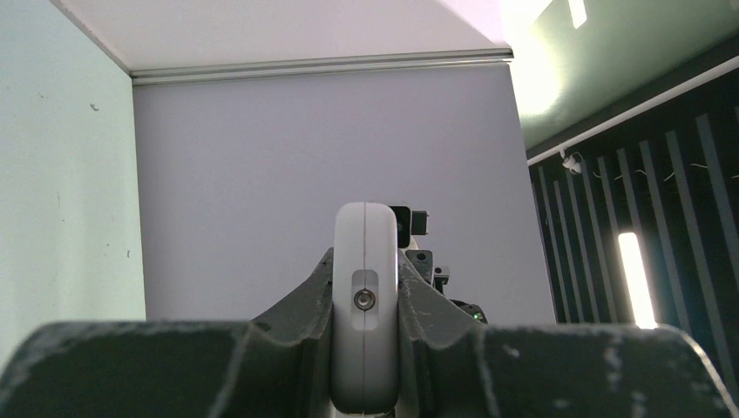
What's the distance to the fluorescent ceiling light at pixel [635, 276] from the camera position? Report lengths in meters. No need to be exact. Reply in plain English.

As far as I can tell, the fluorescent ceiling light at pixel [635, 276] is 2.02 metres from the camera.

